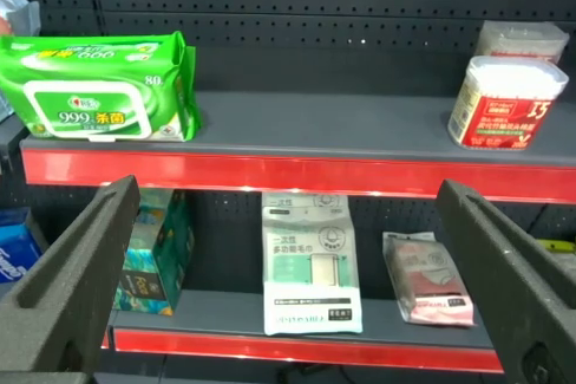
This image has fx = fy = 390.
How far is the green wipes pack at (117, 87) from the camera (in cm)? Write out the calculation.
Actual span ≈ 18.6 cm
Edges: (2, 91), (192, 85)
Span in the image = √((192 - 2)² + (91 - 85)²) = 190 px
Distance from the camera = focal length · actual span / span in the image = 390 · 18.6 / 190 = 38.2 cm
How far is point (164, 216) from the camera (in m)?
0.653
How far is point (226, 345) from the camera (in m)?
0.698
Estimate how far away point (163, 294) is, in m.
0.679
